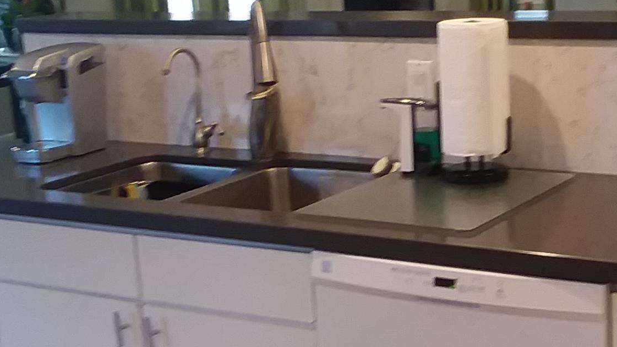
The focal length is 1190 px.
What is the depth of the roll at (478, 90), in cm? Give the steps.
Edge pixels: (471, 17), (476, 158)
Physical span ≈ 31.3 cm
Span in the image = √((476 − 471)² + (158 − 17)²) = 141 px
Distance from the camera = focal length × physical span ÷ span in the image = 1190 × 31.3 ÷ 141 = 264.2 cm
